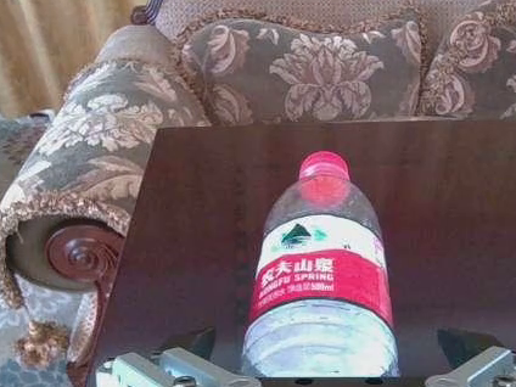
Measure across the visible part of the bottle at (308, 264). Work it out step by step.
Actual size ≈ 6.1 cm
Endpoints: (258, 264), (385, 264)
Size in pixels = 385 − 258 = 127 px
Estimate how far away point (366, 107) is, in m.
1.359
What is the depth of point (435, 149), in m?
0.411
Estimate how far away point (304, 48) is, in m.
1.299
